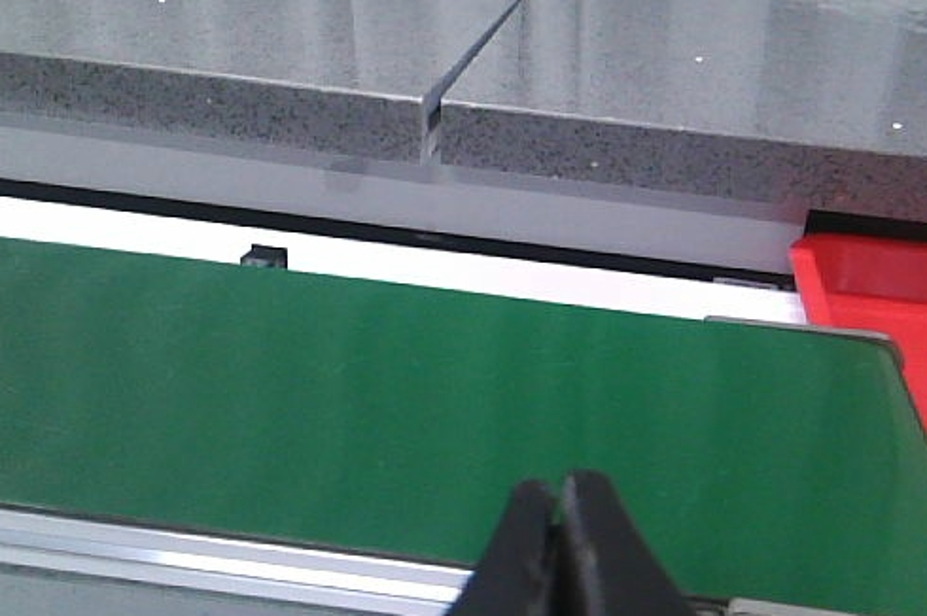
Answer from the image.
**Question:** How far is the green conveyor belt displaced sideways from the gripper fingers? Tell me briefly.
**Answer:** Maybe 140 millimeters to the left.

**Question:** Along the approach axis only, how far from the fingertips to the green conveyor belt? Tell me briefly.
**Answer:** The green conveyor belt: 184 millimeters.

